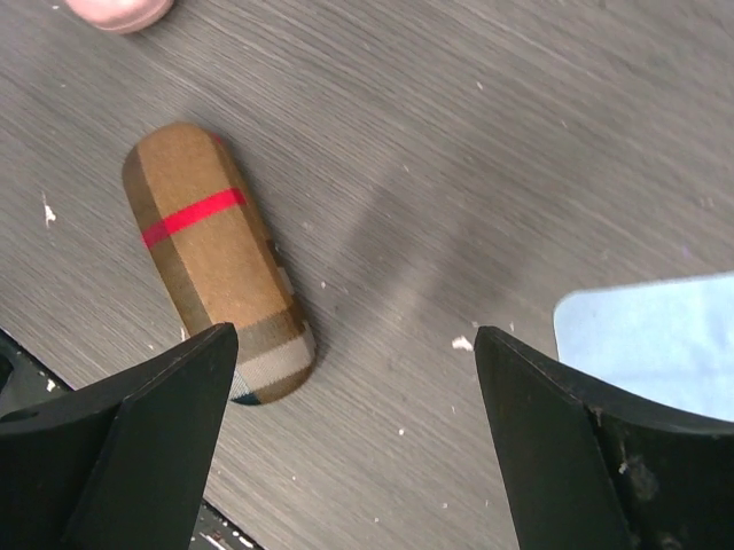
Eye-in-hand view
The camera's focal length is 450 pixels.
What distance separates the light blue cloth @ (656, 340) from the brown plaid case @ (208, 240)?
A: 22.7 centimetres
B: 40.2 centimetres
A

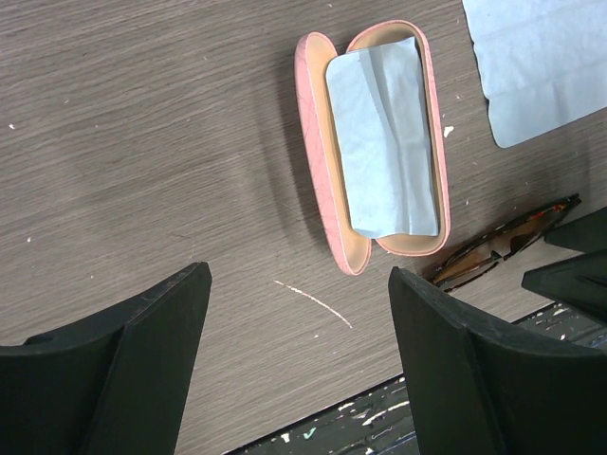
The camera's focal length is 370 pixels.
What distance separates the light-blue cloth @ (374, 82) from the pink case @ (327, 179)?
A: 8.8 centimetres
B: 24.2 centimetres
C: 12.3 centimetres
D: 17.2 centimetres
A

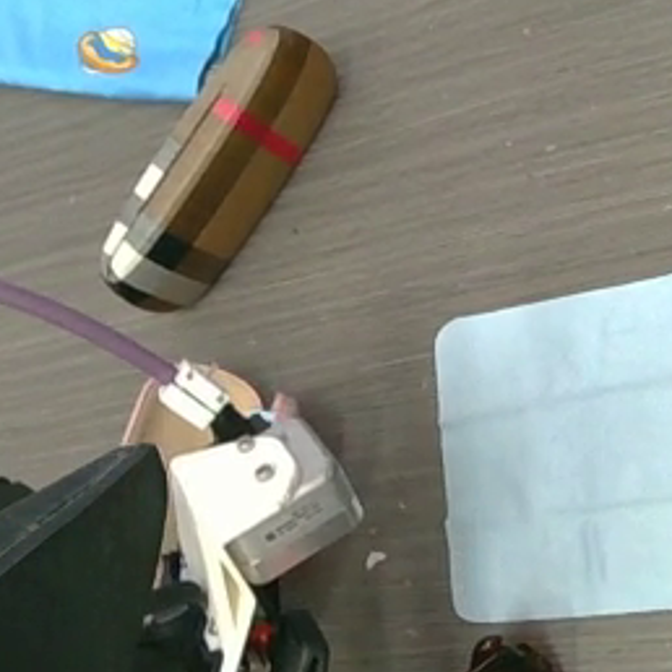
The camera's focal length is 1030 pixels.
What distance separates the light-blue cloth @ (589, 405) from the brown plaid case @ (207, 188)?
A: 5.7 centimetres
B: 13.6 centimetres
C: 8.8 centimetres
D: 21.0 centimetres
D

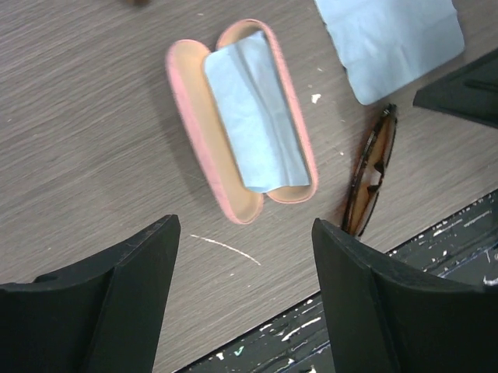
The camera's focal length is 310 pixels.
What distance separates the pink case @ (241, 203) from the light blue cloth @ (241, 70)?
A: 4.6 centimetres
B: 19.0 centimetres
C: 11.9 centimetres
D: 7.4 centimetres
C

